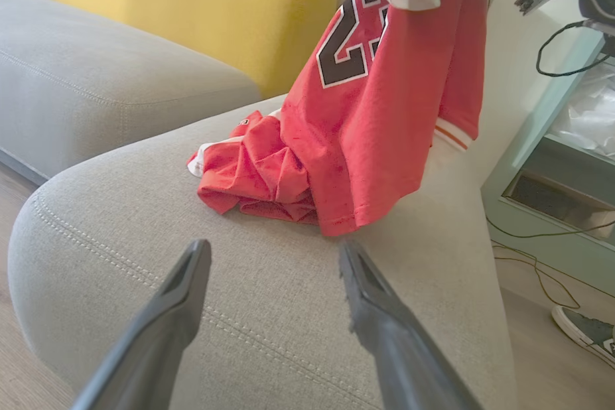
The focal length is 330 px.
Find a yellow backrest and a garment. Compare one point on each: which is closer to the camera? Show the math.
Yellow backrest: pixel (251, 23), depth ≈ 92.8 cm
Garment: pixel (319, 162), depth ≈ 29.4 cm
Compare the depths: 29.4 < 92.8
Closer to the camera: garment
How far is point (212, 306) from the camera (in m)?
0.266
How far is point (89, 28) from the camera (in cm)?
82.7
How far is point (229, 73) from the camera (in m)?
0.861
